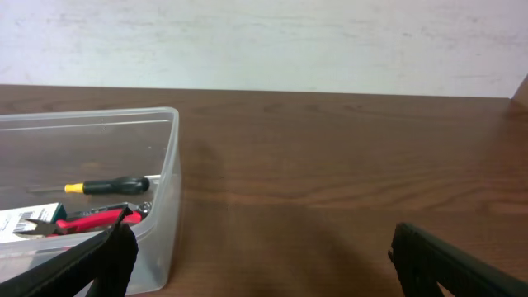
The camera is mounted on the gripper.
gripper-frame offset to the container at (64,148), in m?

left by 0.240 metres, down by 0.063 metres, forward by 0.218 metres

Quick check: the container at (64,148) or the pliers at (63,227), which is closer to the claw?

the pliers

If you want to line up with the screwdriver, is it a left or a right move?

left

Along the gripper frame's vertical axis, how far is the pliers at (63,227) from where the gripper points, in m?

down by 0.099 metres

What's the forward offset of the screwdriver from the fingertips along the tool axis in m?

0.205 metres

